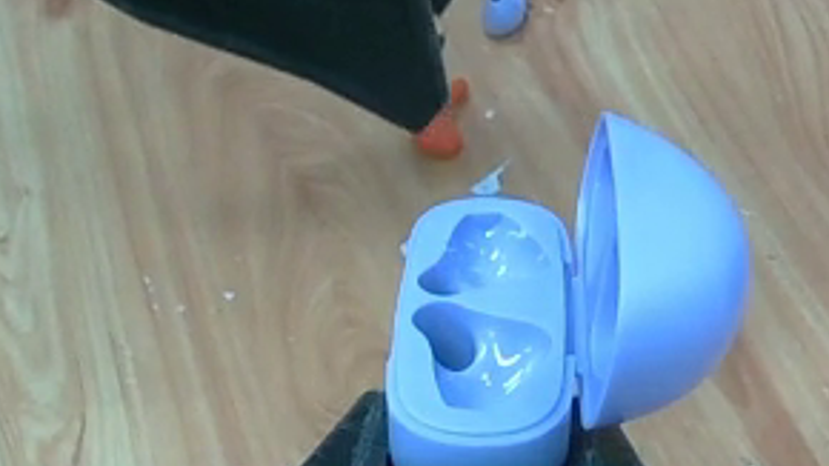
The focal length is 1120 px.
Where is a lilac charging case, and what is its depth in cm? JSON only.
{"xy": [521, 327], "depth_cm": 12.6}
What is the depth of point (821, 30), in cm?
38.6
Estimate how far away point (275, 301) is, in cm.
32.9
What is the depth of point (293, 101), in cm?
36.9
